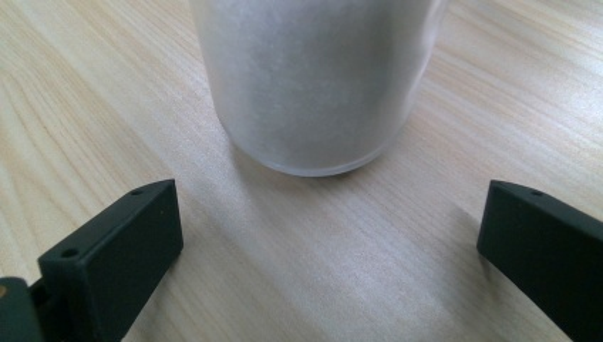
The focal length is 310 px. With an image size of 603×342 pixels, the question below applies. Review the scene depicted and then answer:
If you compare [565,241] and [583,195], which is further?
[583,195]

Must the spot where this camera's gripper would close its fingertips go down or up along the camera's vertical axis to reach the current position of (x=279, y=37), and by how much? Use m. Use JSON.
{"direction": "up", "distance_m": 0.042}

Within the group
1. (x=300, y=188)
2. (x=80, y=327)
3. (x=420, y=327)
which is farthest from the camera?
(x=300, y=188)

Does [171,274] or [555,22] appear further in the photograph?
[555,22]

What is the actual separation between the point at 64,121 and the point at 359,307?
16.7cm

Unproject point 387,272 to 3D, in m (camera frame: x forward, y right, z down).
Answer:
(0.126, 0.035, 0.042)

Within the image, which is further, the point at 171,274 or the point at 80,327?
the point at 171,274

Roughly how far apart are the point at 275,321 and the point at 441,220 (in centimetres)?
8.3

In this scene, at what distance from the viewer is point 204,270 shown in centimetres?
12.5

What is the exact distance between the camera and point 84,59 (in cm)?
17.6

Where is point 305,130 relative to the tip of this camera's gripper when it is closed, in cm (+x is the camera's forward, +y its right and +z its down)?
(0.0, -0.7, -2.1)

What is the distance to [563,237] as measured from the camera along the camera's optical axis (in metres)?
0.07

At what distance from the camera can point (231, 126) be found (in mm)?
132

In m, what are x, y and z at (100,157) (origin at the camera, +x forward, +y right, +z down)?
(0.148, -0.097, -0.006)

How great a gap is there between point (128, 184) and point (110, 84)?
0.06 meters

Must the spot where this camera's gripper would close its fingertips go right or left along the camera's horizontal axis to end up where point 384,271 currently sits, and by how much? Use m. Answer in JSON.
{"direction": "right", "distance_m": 0.025}

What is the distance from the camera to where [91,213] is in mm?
135

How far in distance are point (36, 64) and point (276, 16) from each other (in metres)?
0.17

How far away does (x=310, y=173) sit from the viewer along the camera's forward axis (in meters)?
0.14

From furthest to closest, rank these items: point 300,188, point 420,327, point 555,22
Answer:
1. point 555,22
2. point 300,188
3. point 420,327

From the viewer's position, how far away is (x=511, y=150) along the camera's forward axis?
154 millimetres

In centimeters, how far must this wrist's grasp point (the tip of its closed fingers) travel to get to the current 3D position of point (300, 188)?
3.2

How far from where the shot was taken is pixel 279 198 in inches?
5.53

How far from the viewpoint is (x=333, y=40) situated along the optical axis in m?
0.08

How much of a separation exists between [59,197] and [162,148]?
0.05 metres

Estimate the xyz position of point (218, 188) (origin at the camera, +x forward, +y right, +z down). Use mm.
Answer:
(142, -38, 8)

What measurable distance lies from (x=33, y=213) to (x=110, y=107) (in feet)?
0.20
